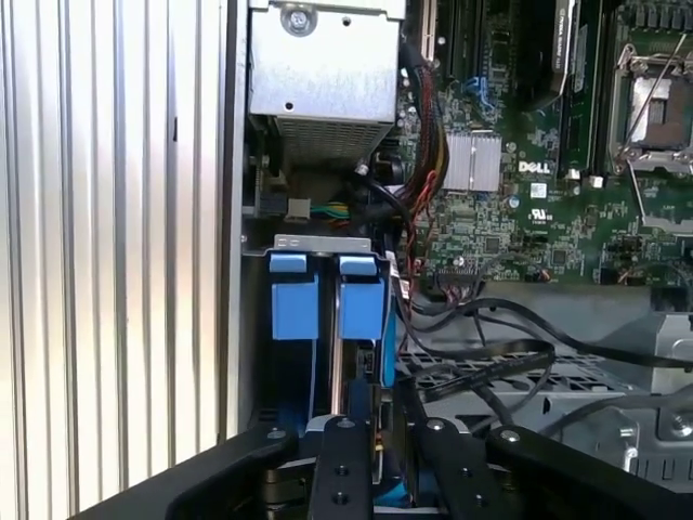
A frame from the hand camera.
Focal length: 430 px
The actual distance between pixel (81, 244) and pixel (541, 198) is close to 366 mm.
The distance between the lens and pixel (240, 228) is 180 mm.
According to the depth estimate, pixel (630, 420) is 219 mm from the camera.
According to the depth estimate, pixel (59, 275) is 329 mm from the camera.
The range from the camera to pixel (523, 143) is 339 mm.
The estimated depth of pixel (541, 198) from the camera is 346 mm.
